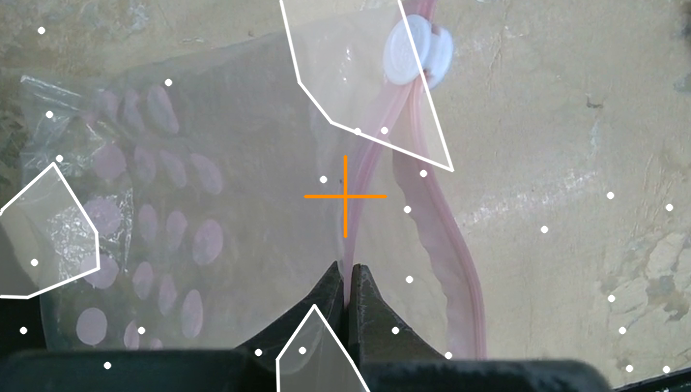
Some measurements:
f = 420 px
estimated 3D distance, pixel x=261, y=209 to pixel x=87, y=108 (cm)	14.3
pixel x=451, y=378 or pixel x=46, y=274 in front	pixel x=451, y=378
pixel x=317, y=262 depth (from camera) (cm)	34.3
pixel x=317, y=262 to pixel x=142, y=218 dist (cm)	14.1
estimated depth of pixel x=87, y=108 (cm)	31.4
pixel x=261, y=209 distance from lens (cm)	33.7
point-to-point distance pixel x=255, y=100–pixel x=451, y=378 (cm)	30.5
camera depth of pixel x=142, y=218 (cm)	33.5
